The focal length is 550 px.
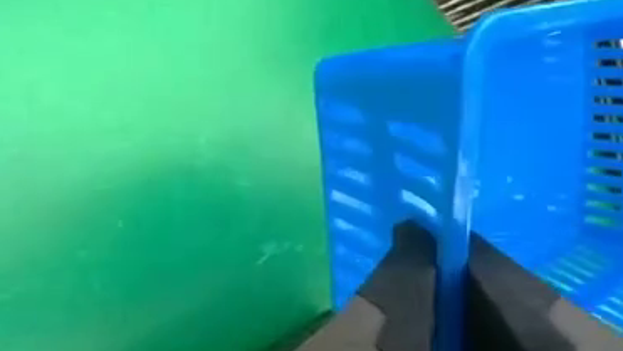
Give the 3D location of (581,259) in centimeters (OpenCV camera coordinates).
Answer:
(10.5, 3.3, 20.0)

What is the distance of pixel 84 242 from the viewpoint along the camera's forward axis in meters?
0.23

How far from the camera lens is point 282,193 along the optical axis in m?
0.28

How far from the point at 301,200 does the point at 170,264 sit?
0.07 metres

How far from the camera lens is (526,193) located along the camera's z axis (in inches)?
7.70

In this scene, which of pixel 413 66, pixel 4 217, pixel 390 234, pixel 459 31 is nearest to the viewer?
pixel 413 66

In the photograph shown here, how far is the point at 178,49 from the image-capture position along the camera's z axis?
262 mm

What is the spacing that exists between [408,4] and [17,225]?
25.2 cm

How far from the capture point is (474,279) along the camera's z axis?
0.260ft

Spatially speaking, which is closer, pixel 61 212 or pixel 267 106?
pixel 61 212

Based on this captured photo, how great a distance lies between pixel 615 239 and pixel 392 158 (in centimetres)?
14.6

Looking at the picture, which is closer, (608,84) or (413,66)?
(413,66)

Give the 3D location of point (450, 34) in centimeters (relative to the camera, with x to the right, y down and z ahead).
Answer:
(9.8, -9.9, 36.9)

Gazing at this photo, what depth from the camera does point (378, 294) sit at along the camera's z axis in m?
0.07

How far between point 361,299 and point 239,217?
7.89 inches

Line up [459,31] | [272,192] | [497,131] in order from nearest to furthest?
[497,131], [272,192], [459,31]

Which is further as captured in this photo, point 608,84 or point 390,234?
point 608,84

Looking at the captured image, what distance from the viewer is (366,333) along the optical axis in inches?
2.55

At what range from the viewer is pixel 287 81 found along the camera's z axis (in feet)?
0.96

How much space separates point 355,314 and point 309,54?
0.25 metres

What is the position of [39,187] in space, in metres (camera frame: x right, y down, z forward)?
(-0.103, 0.004, 0.226)

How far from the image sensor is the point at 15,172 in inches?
8.76
